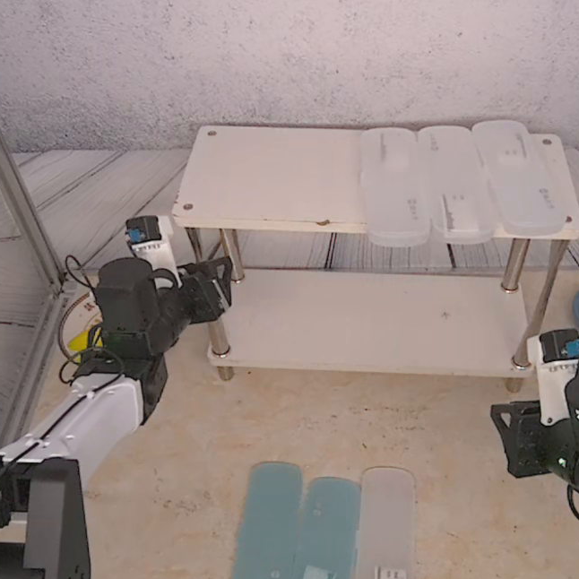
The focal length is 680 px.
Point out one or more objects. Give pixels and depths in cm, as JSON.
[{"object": "teal pencil case", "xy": [264, 555], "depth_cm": 89.0}, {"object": "white two-tier shelf", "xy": [292, 268], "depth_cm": 127.5}]
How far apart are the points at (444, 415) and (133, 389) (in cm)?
53.6
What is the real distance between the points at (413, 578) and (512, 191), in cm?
50.4
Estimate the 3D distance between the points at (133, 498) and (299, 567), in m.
0.261
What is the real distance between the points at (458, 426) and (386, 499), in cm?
16.9
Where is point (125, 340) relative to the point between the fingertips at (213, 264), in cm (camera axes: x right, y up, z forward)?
-5.8, -9.6, -19.4
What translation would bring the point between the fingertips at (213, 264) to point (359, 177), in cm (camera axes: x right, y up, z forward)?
19.5, 10.5, -6.2
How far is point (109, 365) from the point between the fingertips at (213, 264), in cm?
25.4
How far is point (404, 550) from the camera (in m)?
0.891
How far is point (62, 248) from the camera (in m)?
1.242
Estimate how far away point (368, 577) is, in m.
0.861
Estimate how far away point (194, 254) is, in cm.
87.8
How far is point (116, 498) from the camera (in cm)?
95.2
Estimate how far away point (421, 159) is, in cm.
87.3
